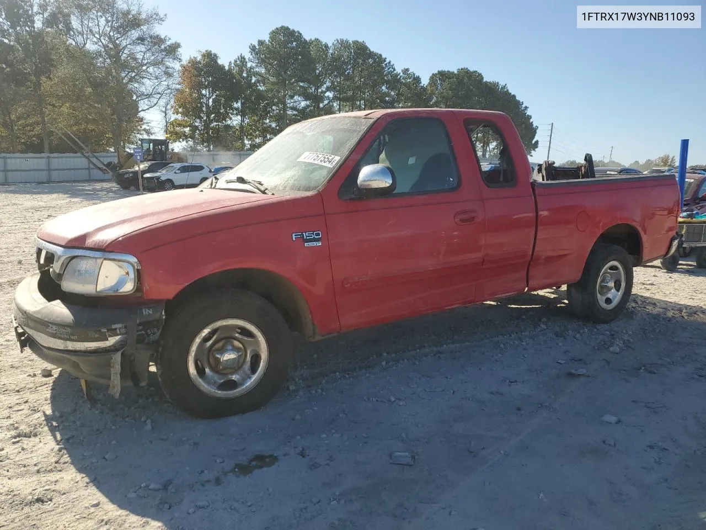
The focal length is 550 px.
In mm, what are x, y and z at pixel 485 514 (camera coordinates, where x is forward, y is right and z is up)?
(2645, 643, -1210)

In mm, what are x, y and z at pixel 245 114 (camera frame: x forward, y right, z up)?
(55719, -10960, 15412)

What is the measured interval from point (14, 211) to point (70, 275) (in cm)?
1728

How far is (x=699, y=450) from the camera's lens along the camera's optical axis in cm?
328

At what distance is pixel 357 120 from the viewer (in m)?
4.22

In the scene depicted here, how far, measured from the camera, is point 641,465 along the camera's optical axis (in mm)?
3107

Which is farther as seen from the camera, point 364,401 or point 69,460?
point 364,401

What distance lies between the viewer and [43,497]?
2.76m

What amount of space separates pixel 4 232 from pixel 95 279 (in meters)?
11.2

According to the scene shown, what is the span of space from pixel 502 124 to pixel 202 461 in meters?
3.75

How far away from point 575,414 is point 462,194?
1.81 m

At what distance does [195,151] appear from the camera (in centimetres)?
5541

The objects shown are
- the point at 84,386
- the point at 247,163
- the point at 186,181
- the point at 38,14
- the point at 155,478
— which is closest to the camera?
the point at 155,478

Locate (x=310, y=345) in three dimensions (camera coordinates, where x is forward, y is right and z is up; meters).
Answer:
(4.96, -0.38, -0.73)

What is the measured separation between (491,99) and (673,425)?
70601 mm

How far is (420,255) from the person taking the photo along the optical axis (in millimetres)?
4078

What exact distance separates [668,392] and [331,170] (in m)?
2.99

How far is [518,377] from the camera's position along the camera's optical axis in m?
4.30

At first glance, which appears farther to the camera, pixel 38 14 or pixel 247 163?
pixel 38 14

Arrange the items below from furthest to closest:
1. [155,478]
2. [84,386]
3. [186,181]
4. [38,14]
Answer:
[38,14]
[186,181]
[84,386]
[155,478]

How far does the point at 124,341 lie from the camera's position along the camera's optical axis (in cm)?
306

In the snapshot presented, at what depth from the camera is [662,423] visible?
11.8 ft
